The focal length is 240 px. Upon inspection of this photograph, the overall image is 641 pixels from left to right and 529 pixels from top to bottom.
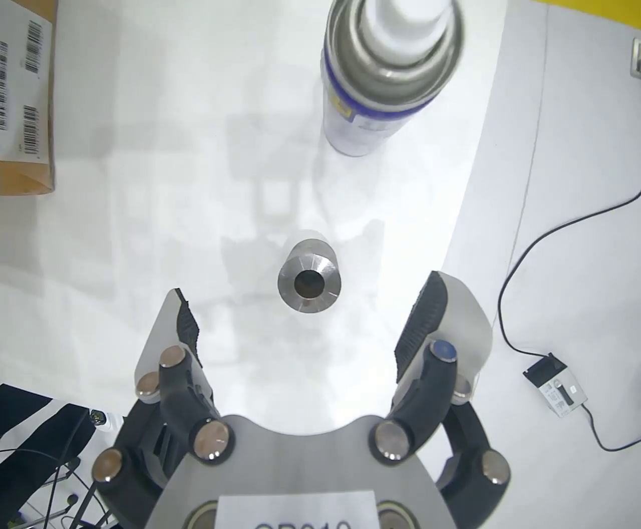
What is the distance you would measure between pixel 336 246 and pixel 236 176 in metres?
0.09

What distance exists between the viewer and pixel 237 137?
0.17 metres

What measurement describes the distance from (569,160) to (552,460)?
50.07 inches

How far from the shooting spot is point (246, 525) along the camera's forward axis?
0.154ft

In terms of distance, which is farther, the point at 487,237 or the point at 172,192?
the point at 487,237

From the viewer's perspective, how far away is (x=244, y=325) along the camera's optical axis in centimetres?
20.9

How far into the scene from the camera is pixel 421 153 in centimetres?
16.9

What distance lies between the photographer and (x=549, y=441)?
0.91m

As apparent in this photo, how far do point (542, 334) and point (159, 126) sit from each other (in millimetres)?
1123

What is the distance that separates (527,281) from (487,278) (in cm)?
13.5

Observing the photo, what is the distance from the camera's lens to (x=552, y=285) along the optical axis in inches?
28.33

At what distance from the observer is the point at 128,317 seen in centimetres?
21.5

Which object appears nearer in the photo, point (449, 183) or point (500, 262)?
point (449, 183)

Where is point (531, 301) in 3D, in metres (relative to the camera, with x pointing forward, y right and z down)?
(0.735, 0.699, 0.135)

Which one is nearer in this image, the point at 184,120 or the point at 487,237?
the point at 184,120

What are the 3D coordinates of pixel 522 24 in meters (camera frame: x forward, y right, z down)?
(0.538, 0.546, -0.608)

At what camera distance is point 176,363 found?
0.07m

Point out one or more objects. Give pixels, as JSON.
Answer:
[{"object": "spray can", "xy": [390, 75]}, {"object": "small metal cylinder", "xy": [310, 282]}]
